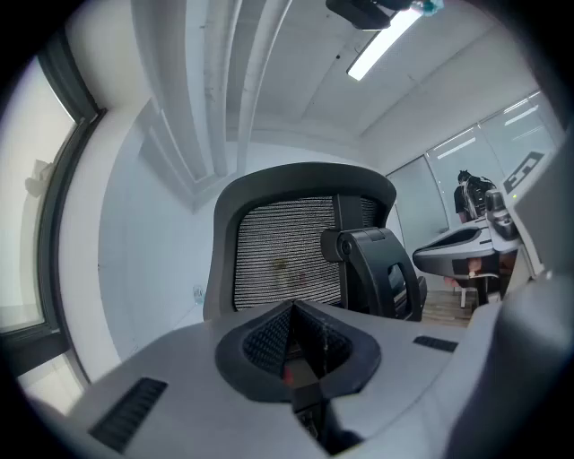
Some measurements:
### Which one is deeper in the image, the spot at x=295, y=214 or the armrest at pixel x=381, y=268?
The spot at x=295, y=214 is more distant.

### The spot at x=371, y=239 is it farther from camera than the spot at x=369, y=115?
No

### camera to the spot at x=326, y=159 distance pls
The depth is 182cm.

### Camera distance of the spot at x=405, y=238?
203cm, roughly.

